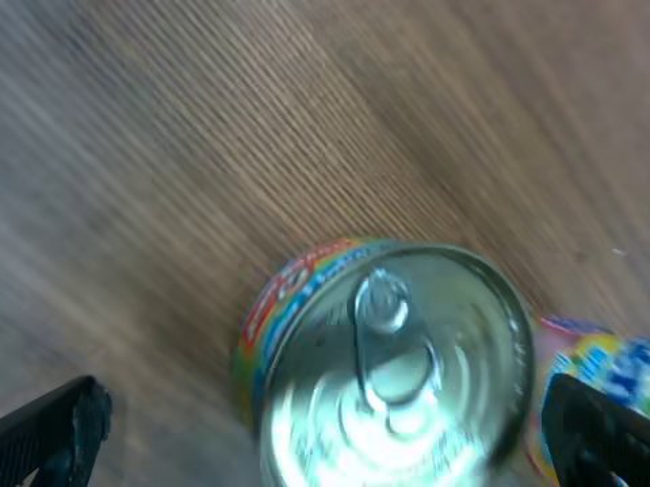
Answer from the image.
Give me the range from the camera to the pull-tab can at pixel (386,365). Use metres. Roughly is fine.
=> 0.10 metres from the camera.
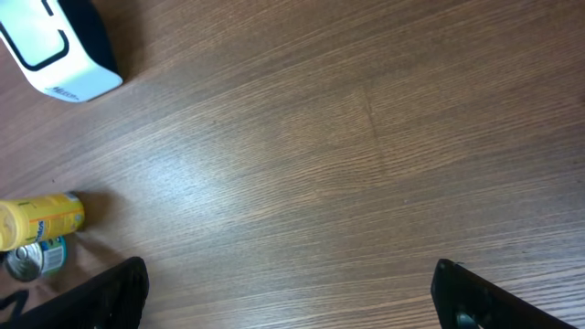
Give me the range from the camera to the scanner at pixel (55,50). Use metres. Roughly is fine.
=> 0.32 metres from the camera.
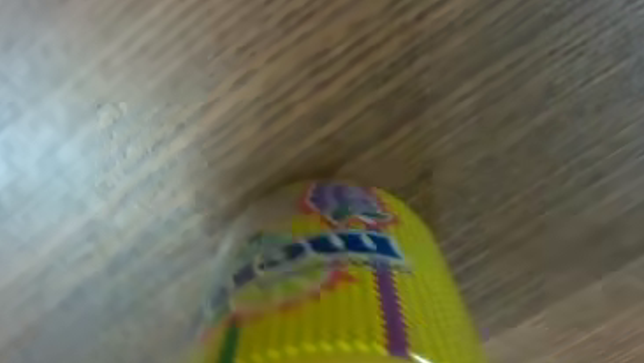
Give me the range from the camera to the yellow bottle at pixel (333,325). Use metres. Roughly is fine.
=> 0.08 metres from the camera.
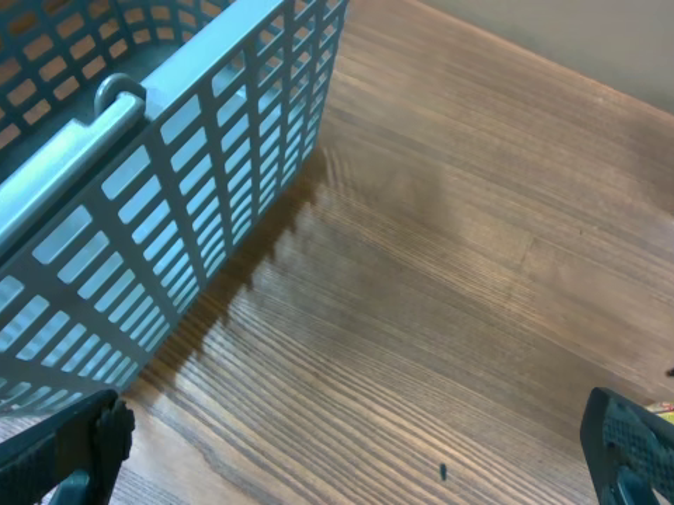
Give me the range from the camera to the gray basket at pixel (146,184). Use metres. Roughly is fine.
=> 0.22 metres from the camera.
